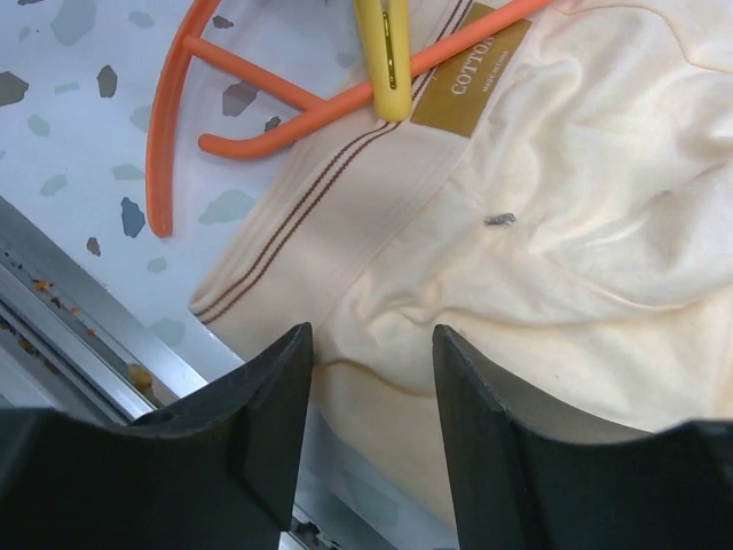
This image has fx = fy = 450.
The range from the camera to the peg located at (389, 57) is 15 centimetres.
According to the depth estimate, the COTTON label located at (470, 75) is 16 centimetres from the camera.
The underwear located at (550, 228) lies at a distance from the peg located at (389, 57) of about 8 centimetres.
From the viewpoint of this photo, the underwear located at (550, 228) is 15 centimetres away.
